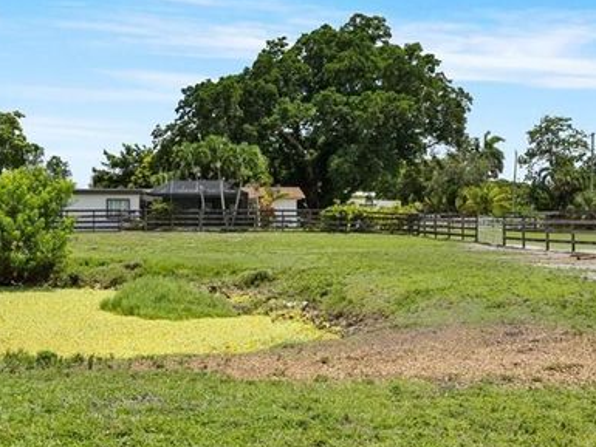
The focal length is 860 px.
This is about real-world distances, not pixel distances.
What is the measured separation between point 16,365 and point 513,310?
602 centimetres

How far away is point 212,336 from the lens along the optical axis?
1059 centimetres

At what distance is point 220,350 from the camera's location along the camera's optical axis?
30.7 ft

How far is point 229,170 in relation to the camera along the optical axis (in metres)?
49.3

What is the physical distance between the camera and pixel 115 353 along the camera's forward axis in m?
9.09

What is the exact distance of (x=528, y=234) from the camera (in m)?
34.5

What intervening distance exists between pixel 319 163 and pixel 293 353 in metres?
47.9

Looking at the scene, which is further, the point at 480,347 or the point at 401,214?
the point at 401,214

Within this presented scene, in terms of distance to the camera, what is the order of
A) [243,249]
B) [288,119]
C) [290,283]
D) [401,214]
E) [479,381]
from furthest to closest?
1. [288,119]
2. [401,214]
3. [243,249]
4. [290,283]
5. [479,381]

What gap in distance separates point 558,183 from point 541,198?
2.80 metres

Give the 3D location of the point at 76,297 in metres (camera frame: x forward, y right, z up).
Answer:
(15.16, -4.00, -1.34)

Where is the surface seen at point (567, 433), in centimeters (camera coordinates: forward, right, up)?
(517, 153, -122)

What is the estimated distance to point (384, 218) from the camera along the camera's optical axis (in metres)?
42.4

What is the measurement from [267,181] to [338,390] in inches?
1795

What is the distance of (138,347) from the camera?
9.61 metres

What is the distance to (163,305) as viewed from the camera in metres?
12.9

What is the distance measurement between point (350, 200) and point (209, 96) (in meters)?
11.9

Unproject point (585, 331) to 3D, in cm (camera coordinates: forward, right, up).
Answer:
(924, 292, -112)

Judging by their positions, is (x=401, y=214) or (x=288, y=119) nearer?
(x=401, y=214)

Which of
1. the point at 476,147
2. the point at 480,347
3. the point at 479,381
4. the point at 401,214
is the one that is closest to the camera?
the point at 479,381

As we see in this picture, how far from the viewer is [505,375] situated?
7052 millimetres

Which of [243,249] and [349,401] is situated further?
[243,249]

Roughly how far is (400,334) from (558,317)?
1.83 meters
